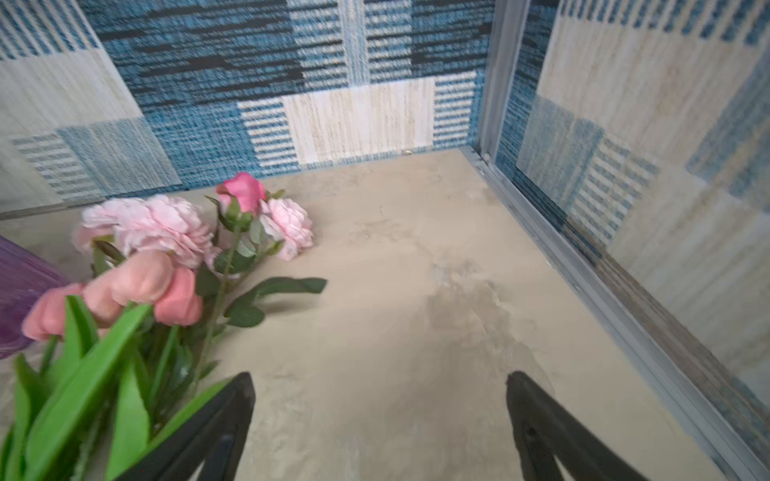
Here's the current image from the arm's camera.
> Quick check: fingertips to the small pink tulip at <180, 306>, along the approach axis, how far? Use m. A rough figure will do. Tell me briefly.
Estimated 0.11 m.
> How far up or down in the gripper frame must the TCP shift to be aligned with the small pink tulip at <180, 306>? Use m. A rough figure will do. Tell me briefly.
You'd move 0.06 m down.
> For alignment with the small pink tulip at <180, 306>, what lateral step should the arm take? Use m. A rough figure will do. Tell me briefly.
Around 0.17 m to the left.
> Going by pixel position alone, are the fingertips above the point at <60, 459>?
Yes.
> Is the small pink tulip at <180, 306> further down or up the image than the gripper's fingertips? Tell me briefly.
The small pink tulip at <180, 306> is further up in the image.
